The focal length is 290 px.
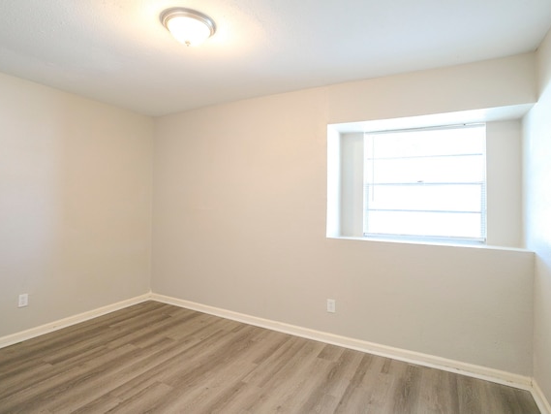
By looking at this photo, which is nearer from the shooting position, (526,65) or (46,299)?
(526,65)

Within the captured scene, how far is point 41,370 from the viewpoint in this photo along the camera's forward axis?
2.38 m

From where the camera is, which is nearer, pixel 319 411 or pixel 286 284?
pixel 319 411

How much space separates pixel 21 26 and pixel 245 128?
1943mm

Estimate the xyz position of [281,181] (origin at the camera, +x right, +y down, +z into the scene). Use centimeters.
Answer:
(7, -27, 316)

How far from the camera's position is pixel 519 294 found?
7.13 ft

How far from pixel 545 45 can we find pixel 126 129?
4.21m

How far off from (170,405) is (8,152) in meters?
2.70

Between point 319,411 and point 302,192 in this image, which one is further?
point 302,192

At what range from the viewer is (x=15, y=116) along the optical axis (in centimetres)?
288

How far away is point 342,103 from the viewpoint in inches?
112

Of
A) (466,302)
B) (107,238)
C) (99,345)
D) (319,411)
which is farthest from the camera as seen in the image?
(107,238)

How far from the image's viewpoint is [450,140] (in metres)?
2.77

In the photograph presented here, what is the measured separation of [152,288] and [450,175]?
3941 millimetres

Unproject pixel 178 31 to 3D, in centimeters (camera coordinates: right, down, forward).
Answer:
(-61, -111, 190)

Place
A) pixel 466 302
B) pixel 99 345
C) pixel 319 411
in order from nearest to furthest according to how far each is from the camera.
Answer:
pixel 319 411
pixel 466 302
pixel 99 345

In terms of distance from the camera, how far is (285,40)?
2098 millimetres

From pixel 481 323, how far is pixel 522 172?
1290mm

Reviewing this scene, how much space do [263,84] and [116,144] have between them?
209 cm

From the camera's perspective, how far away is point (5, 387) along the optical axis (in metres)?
2.16

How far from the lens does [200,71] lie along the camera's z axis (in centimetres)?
265

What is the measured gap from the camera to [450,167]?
9.03 feet

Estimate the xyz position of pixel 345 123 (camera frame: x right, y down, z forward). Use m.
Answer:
(0.68, -0.81, 2.84)
